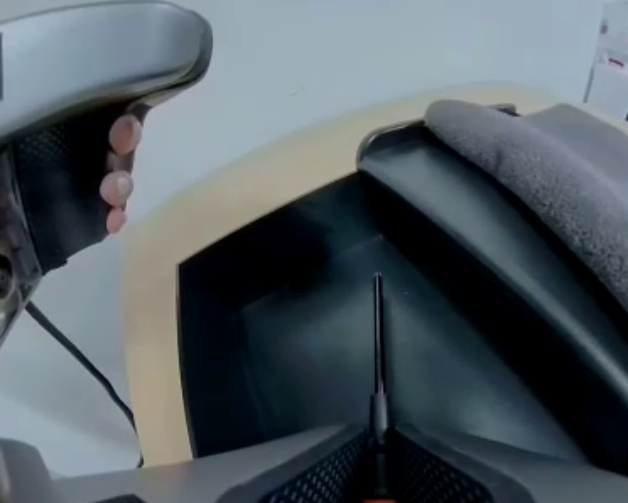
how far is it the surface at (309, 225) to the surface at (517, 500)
Around 17 centimetres.
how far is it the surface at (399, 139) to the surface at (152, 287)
Around 26 centimetres.
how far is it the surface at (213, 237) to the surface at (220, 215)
Around 4 centimetres.
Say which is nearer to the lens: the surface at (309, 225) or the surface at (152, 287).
Should be the surface at (309, 225).
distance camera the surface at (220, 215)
It's roughly 31 centimetres from the lens.
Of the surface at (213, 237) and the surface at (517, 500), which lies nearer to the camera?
It's the surface at (517, 500).
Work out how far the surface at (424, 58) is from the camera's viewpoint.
Depth: 55 centimetres.
